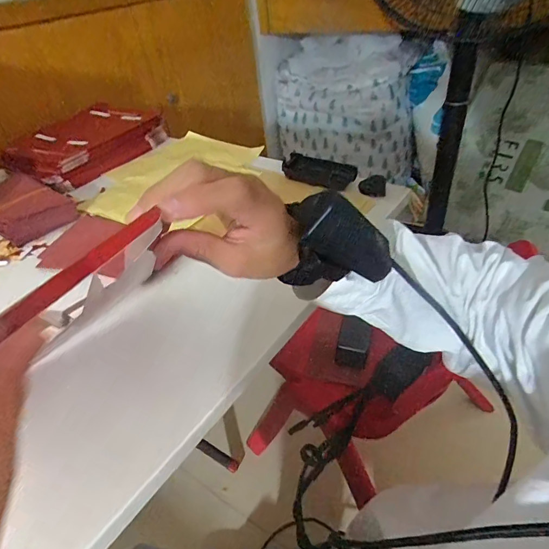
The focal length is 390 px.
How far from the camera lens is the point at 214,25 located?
1059 millimetres

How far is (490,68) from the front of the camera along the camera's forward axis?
0.858 meters

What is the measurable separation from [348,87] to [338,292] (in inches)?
45.06

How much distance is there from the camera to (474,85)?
0.909 m

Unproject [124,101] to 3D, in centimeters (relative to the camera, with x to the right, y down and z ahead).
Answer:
(-39.5, -45.6, 101.5)

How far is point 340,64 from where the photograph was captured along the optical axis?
1.235m

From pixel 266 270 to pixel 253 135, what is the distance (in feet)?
4.007

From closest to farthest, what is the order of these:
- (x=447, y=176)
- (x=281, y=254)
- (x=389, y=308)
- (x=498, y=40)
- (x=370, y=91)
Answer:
(x=281, y=254) → (x=389, y=308) → (x=498, y=40) → (x=370, y=91) → (x=447, y=176)

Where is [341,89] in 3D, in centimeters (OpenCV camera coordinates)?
(21.7, -60.1, 125.1)

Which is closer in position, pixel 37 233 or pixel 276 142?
pixel 37 233

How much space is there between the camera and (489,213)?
1094 millimetres

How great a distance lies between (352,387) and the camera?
648mm

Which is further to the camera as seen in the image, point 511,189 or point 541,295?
point 511,189

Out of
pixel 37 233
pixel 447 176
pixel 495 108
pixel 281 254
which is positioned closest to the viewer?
pixel 281 254

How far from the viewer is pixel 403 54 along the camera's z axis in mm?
1129

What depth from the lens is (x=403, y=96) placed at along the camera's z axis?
1228 mm

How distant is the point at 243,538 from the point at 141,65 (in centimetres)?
108.9

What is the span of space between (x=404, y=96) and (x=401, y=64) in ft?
0.300

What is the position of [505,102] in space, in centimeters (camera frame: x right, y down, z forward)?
(61.7, -45.9, 103.1)

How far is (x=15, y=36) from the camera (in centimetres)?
76.3

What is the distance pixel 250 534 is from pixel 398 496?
0.385 meters

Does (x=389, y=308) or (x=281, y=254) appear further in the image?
(x=389, y=308)

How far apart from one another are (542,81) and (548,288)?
950 millimetres
